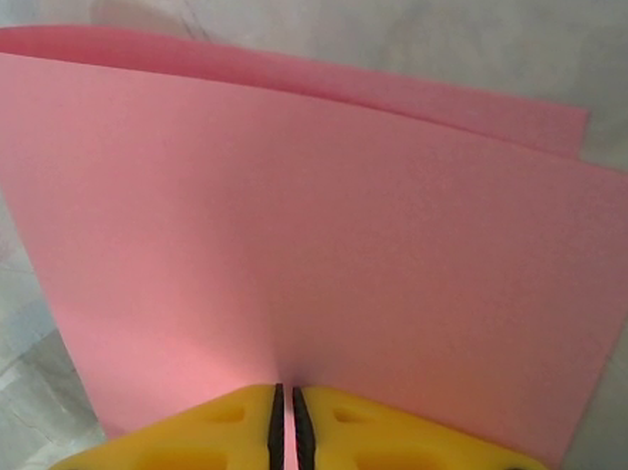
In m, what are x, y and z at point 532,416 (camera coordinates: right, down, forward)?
(0.025, 0.021, 0.067)

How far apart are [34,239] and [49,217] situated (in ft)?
0.040

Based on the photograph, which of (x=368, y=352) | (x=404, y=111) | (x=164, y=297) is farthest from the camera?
(x=164, y=297)

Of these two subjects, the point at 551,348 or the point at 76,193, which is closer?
the point at 551,348

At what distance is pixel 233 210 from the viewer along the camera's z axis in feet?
0.253

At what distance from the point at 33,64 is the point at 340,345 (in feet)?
0.204

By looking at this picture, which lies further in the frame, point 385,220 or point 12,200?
point 12,200

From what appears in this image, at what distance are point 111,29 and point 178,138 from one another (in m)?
0.021

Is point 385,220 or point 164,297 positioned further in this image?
point 164,297

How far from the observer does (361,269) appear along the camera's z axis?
7.0 centimetres

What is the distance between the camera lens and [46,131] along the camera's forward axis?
8.9 centimetres

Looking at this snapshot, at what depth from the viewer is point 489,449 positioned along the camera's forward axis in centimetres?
7.0

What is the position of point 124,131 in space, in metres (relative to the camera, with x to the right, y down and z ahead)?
(-0.028, -0.015, 0.079)

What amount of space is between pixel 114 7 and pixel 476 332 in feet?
0.213

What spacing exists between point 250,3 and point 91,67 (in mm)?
28

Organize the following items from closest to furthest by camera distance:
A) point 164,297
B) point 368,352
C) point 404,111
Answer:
1. point 404,111
2. point 368,352
3. point 164,297

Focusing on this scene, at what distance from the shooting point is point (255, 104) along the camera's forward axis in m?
0.066

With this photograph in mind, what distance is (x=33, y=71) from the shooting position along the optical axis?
82 millimetres

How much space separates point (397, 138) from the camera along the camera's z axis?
58 mm

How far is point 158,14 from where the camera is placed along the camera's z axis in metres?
0.072

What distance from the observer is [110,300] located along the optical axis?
111 millimetres

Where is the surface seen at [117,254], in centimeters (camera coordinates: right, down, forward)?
(-3.6, 0.4, 9.9)

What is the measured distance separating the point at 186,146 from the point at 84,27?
0.089ft
